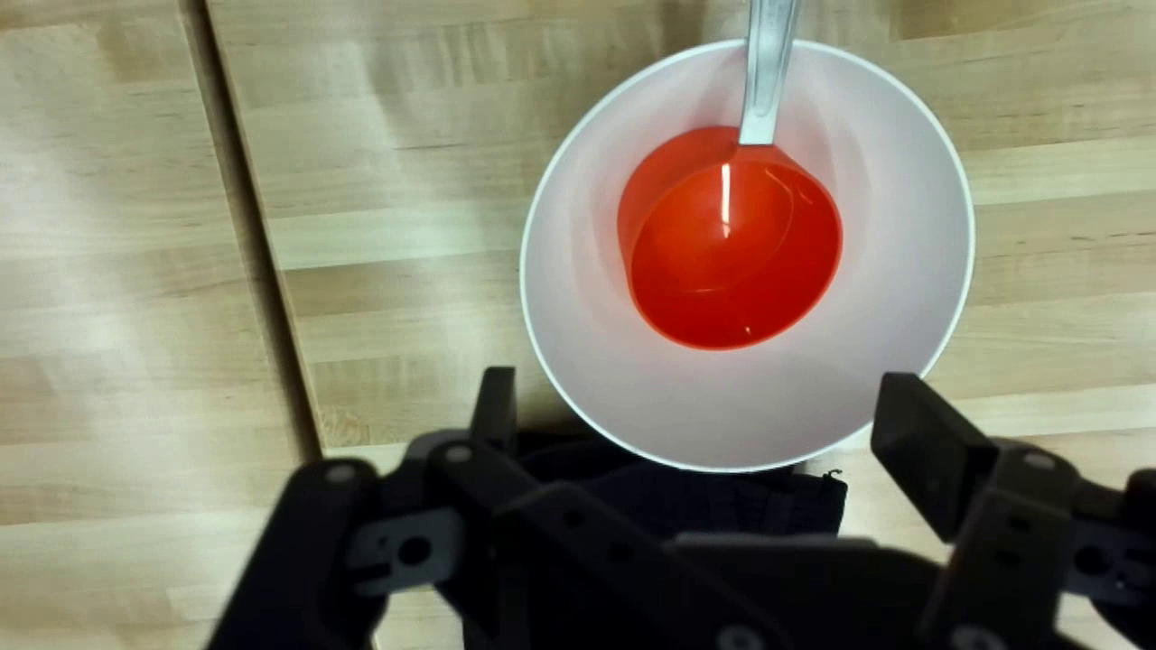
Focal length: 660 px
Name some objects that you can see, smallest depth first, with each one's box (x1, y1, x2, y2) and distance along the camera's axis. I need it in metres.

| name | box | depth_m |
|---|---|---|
| white bowl | [520, 41, 974, 471] | 0.295 |
| red ladle | [619, 0, 842, 349] | 0.325 |
| black cloth | [520, 440, 847, 539] | 0.345 |

